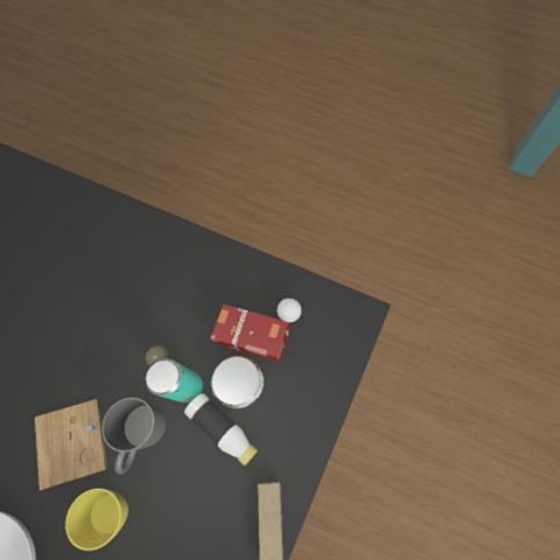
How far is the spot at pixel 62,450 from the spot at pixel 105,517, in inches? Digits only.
5.1

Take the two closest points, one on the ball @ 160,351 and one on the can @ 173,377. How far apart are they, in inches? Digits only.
1.0

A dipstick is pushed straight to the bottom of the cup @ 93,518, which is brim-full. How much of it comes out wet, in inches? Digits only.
1.9

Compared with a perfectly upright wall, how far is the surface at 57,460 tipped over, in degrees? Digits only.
90

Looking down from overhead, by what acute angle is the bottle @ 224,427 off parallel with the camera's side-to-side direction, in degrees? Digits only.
42

